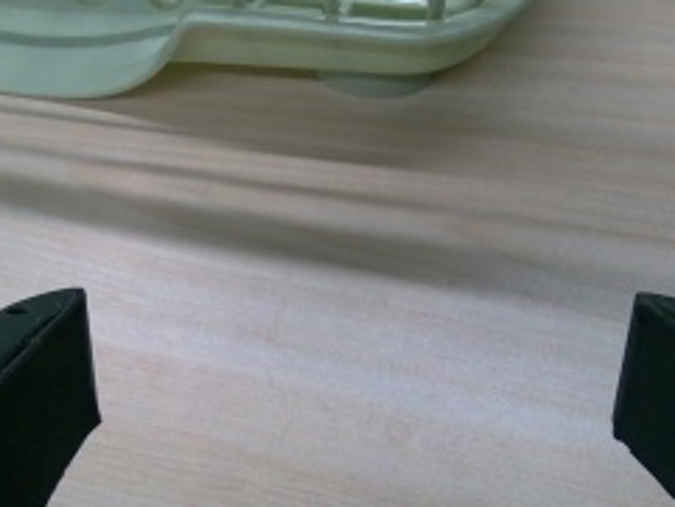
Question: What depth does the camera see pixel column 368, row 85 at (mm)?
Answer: 230 mm

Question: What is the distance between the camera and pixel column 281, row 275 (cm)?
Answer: 20.1 cm

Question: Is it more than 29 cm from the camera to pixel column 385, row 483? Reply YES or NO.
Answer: NO

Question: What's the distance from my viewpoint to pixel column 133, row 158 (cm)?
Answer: 22.6 cm

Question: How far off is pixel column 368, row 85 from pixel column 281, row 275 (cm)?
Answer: 8.1 cm

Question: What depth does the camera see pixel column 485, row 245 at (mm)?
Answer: 200 mm

